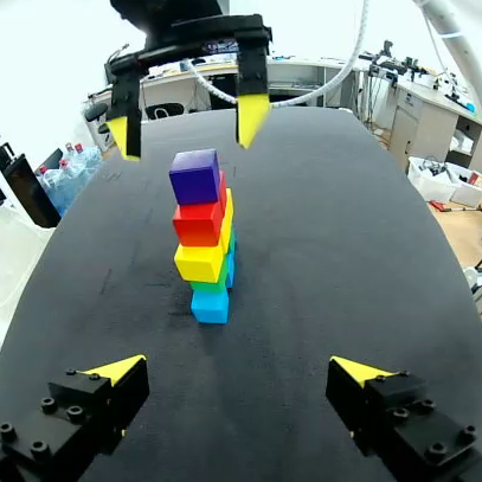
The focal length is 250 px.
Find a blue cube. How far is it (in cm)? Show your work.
Pixel: (207, 304)
Endpoints: (191, 307), (227, 307)
Span in pixels = 227 − 191 = 36 px
Real span ≈ 3.5 cm
Distance = focal length × real span / span in pixels = 250 × 3.5 / 36 = 24.3 cm
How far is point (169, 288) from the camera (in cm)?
28.2
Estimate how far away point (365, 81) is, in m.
1.708
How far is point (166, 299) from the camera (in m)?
0.274
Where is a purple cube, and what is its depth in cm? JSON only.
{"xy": [194, 172], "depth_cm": 15.3}
